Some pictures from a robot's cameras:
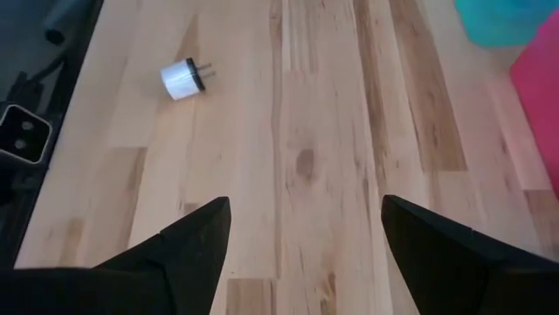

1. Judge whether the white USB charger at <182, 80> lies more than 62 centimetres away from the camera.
No
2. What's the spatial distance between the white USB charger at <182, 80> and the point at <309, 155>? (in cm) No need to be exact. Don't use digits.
Fourteen centimetres
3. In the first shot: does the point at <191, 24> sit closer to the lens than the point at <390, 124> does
No
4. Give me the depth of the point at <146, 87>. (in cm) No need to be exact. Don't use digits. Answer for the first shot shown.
Thirty-one centimetres
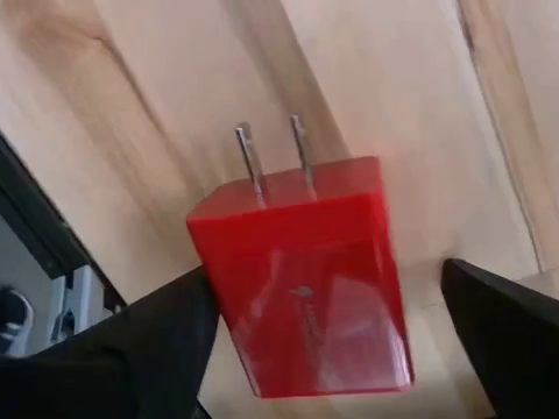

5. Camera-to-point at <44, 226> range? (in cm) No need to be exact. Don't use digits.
Eleven centimetres
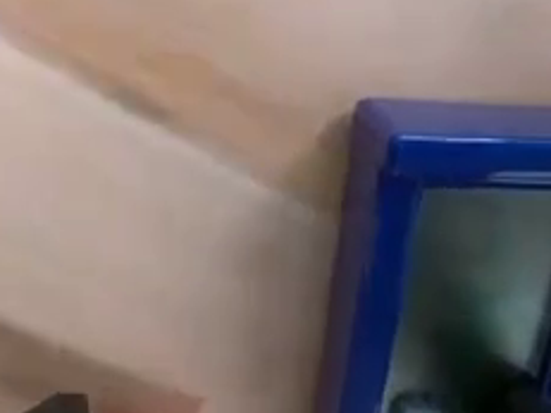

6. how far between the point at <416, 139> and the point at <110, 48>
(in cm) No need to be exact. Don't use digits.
Four centimetres
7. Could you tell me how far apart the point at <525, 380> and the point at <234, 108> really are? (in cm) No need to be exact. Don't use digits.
Five centimetres
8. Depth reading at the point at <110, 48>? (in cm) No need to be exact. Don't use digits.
Ten centimetres
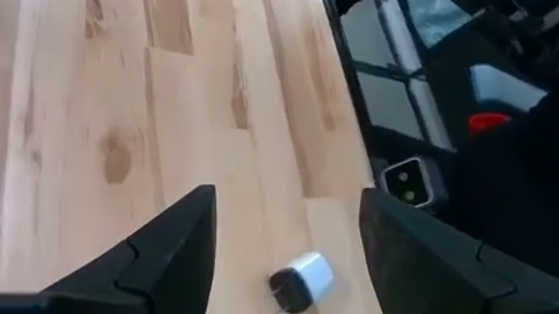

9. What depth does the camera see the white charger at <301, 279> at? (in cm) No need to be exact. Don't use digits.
Thirty centimetres
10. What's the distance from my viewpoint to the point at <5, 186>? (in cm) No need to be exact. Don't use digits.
Twenty-four centimetres
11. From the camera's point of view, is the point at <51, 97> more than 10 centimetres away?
Yes
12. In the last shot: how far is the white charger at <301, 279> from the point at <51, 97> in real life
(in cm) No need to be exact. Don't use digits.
Twenty centimetres
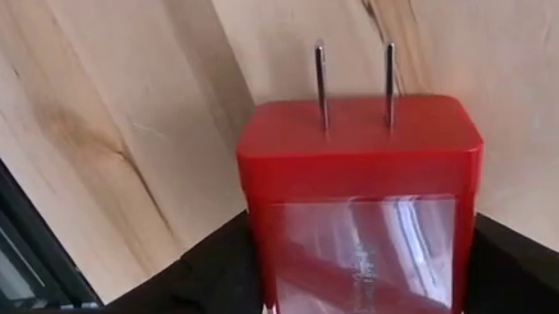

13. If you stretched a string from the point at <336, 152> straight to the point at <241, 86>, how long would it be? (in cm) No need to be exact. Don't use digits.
Three centimetres
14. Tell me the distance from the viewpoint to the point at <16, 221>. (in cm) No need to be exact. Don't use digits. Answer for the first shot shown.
Twenty-five centimetres
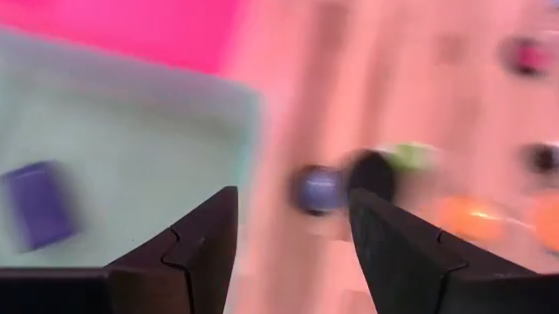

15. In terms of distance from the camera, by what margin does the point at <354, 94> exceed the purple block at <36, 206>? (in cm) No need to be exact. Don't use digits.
Ten centimetres
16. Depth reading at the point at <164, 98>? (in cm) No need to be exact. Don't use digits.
Twenty-nine centimetres
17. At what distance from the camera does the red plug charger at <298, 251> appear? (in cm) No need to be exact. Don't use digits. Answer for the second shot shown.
Eight centimetres
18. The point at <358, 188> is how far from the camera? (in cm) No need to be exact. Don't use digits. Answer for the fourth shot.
Forty-one centimetres
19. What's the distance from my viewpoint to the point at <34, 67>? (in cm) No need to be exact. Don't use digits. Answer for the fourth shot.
Twenty-seven centimetres
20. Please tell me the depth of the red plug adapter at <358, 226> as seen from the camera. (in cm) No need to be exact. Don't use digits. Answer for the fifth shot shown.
Eight centimetres
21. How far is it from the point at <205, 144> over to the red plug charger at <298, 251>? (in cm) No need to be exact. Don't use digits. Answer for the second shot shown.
Four centimetres
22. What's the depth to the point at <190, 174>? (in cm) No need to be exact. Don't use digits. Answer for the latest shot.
Twenty-nine centimetres
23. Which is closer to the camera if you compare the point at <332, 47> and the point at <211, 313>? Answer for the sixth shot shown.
The point at <211, 313>
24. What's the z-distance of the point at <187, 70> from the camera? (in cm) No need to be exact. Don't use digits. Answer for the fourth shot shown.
Thirty-five centimetres
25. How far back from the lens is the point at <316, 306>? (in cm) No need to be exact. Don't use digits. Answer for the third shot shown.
Eleven centimetres
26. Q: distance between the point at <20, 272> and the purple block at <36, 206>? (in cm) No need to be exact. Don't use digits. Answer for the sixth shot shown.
Twenty-six centimetres
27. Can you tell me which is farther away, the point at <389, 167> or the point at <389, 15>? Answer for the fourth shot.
The point at <389, 15>
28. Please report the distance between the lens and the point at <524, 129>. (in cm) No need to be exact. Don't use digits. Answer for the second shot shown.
Eight centimetres
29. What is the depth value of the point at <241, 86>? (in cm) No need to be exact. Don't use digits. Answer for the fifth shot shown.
Ten centimetres
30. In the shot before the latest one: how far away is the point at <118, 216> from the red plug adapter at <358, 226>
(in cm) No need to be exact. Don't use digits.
Eight centimetres
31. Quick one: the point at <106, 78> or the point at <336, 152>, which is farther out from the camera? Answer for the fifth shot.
The point at <106, 78>
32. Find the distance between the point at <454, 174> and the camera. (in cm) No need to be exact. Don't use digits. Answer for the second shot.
Eight centimetres
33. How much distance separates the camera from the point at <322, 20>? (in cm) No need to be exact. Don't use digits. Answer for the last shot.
Thirty-four centimetres
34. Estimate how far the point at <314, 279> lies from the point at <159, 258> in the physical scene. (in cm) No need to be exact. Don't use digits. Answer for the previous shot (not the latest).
Six centimetres
